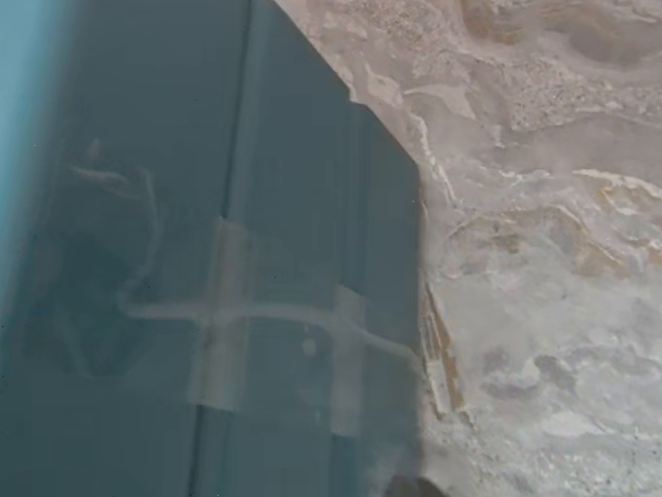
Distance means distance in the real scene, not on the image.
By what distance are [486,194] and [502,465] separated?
10.3cm

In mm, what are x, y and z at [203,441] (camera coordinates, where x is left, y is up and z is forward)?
(33, -43, 165)

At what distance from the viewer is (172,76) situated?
0.519 ft

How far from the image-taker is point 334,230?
0.777 ft

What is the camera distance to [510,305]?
0.995ft

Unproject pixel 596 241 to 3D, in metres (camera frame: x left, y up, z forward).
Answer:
(-0.098, 0.006, 0.296)

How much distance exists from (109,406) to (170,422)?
0.020 metres

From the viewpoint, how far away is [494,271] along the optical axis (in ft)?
1.014

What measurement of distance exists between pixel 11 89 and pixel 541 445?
0.767 feet

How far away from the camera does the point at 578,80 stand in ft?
1.033

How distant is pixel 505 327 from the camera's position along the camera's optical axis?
302 millimetres

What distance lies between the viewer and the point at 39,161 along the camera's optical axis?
0.401 feet

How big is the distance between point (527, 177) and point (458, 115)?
44mm

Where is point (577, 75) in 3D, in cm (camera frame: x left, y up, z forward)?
(-10.2, 7.3, 31.6)

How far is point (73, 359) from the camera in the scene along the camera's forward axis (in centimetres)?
12.8

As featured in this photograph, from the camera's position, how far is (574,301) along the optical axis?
0.965 ft

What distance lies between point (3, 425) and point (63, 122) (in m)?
0.057
